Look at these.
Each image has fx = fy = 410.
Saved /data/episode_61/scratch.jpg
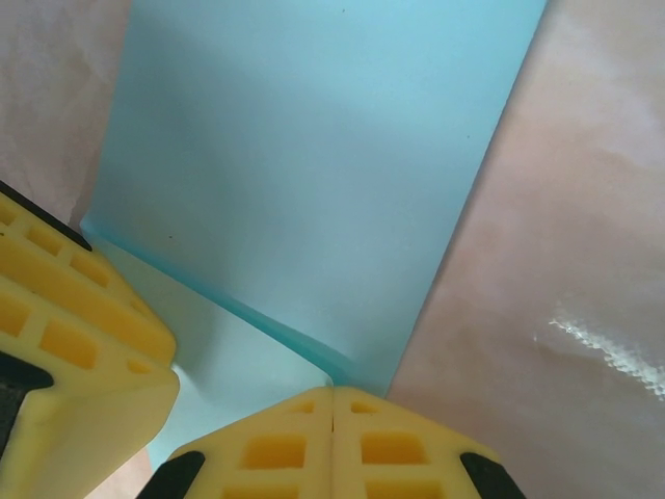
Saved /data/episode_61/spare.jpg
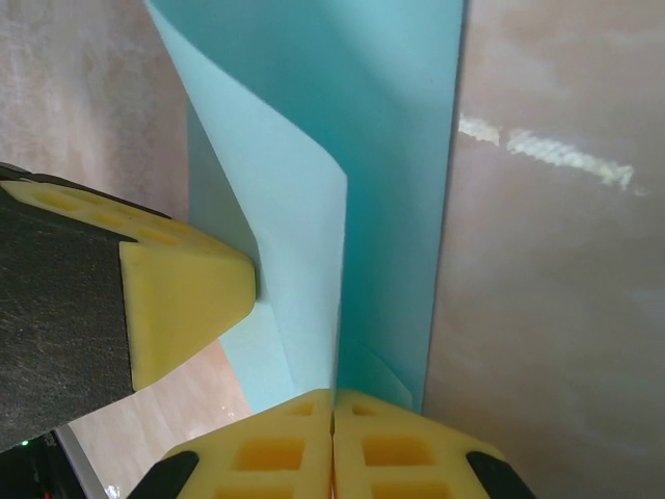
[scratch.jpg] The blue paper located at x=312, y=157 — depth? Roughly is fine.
10 centimeters
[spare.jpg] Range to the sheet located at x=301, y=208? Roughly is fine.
10 centimeters
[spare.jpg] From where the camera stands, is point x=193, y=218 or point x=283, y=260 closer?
Point x=283, y=260
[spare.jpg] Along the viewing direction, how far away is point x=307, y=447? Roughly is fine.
7 centimeters
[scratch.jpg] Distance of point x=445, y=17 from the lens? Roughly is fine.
9 centimeters
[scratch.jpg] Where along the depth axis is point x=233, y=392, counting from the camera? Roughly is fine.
10 centimeters
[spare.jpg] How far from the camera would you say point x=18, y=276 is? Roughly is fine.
7 centimeters
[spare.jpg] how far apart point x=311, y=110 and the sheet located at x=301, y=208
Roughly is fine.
2 centimeters
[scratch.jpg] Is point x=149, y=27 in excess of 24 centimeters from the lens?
No
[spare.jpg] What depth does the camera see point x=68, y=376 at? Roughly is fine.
8 centimeters
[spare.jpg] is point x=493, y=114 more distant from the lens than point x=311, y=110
No
